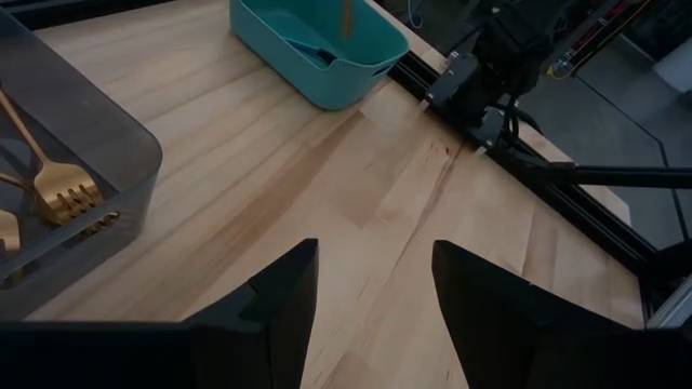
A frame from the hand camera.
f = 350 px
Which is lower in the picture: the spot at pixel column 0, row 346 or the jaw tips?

the spot at pixel column 0, row 346

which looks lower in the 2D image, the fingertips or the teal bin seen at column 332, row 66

the fingertips

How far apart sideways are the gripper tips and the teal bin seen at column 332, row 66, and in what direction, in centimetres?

2.8 centimetres left

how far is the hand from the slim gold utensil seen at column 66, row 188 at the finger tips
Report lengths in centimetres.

21.4 centimetres

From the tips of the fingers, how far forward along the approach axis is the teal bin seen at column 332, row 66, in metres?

0.289 metres

